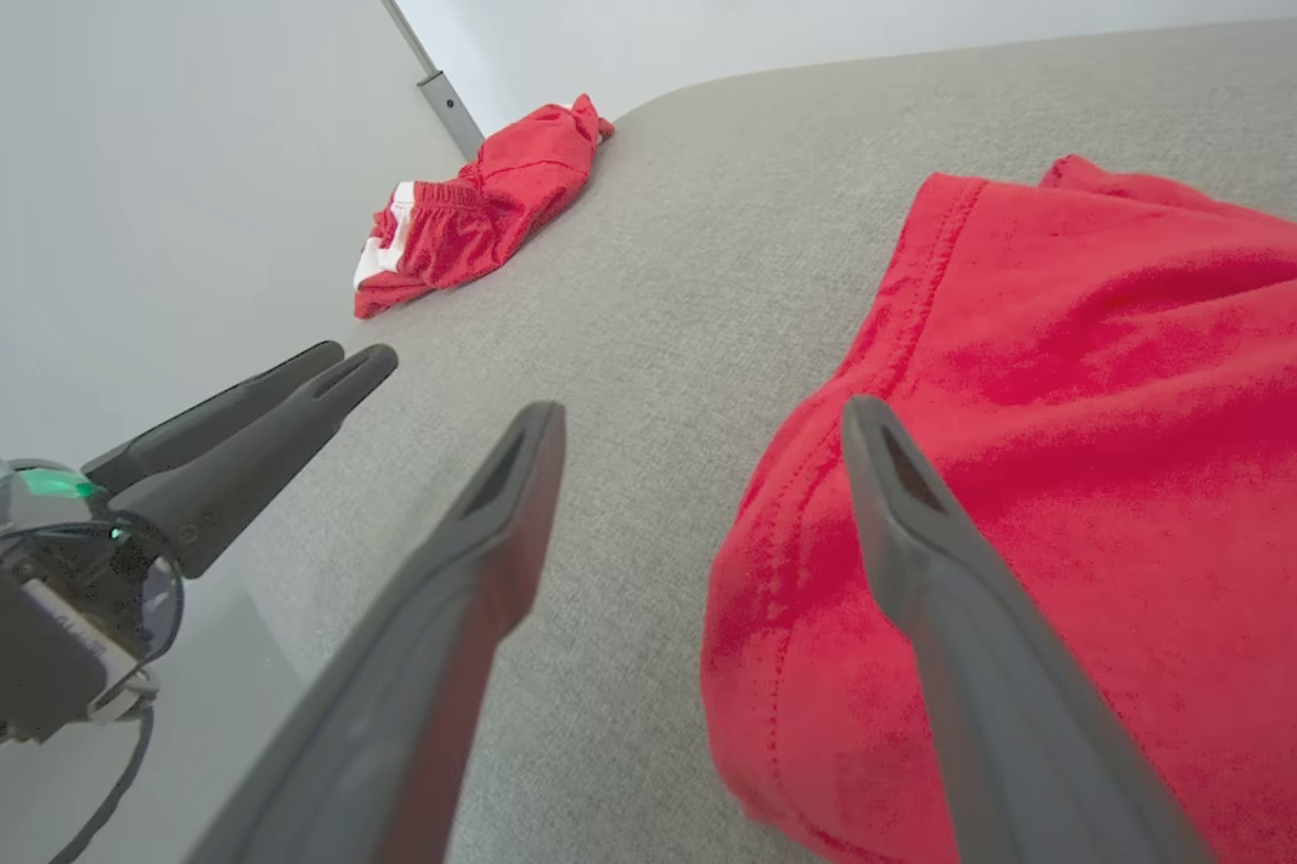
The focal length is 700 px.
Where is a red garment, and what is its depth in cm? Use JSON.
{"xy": [450, 228], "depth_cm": 42.6}
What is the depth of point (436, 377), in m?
0.37
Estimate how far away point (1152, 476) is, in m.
0.15
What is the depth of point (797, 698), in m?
0.14
